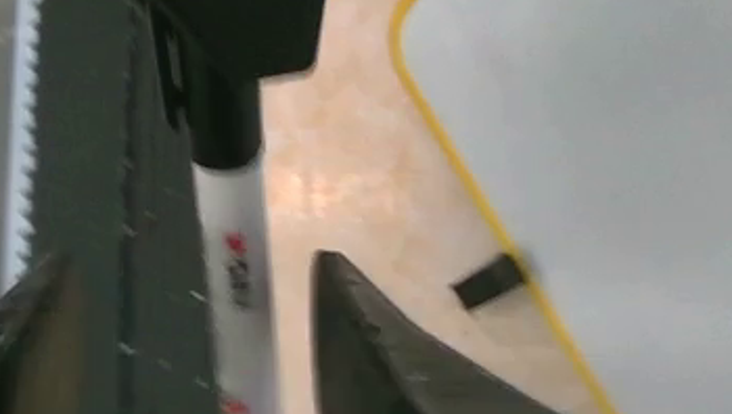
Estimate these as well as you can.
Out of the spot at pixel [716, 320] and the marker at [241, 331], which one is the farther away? The spot at pixel [716, 320]
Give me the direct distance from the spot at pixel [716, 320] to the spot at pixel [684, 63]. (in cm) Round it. Approximately 8cm
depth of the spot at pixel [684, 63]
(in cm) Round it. Approximately 28cm
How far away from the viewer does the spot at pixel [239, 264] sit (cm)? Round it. Approximately 13cm
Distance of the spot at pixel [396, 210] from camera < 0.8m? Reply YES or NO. YES
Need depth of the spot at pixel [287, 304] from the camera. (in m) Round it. Approximately 0.41m
